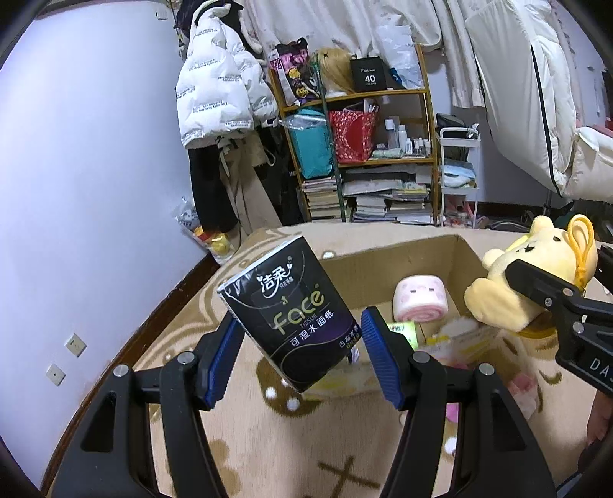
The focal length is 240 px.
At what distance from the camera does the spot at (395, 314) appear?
12.0 inches
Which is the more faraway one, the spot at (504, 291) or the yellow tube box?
not in this picture
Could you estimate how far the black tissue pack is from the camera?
4.0 inches
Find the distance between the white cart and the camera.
34.8 inches
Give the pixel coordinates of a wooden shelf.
(387, 162)
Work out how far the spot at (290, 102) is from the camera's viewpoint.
37.8 inches
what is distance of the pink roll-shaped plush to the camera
10.9 inches
